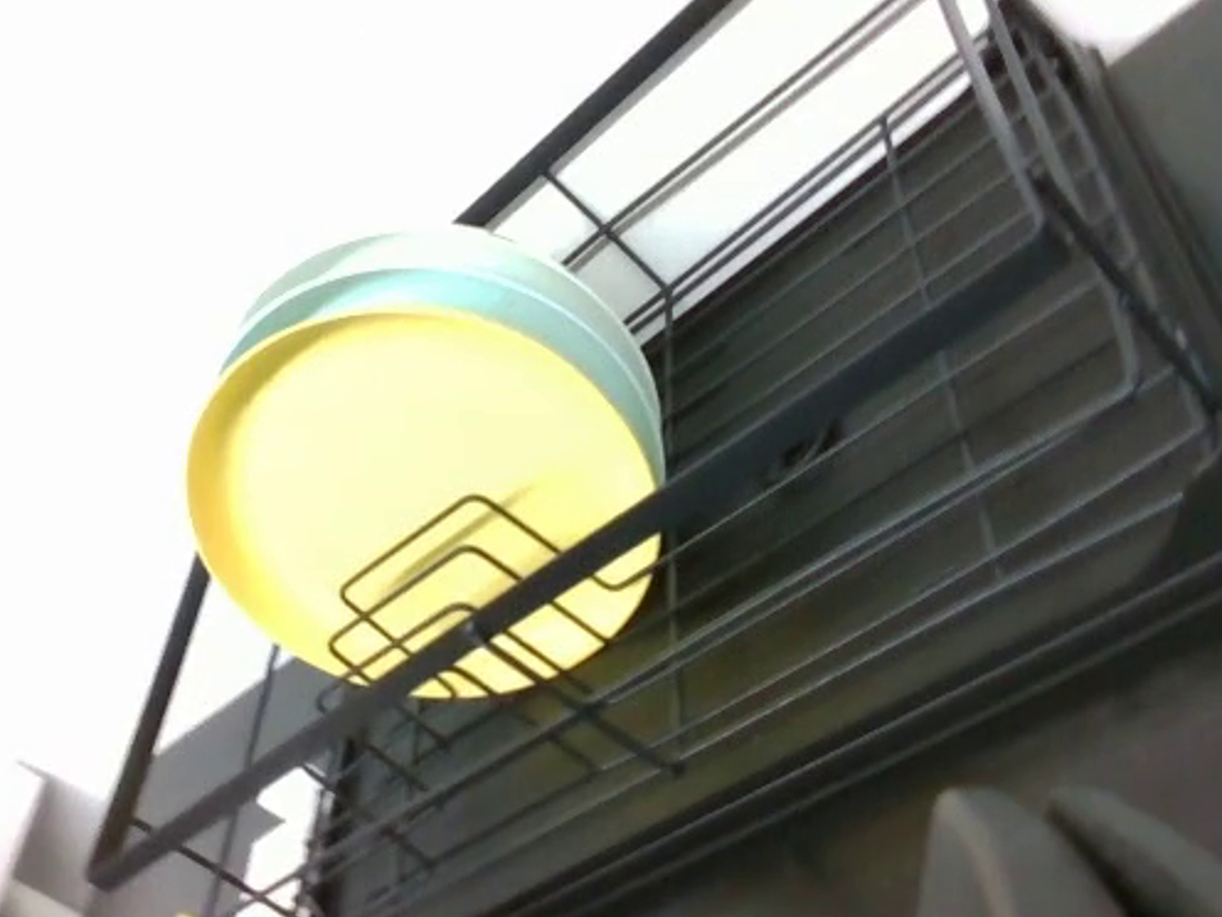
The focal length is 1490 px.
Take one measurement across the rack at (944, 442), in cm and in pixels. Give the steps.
True size: about 44.7 cm
Opposite edges: (285, 916), (1114, 147)
Size in pixels = sqrt((1114 - 285)^2 + (916 - 147)^2) = 1131 px
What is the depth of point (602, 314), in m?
0.58
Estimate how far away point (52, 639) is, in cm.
91.2
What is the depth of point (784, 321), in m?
0.64
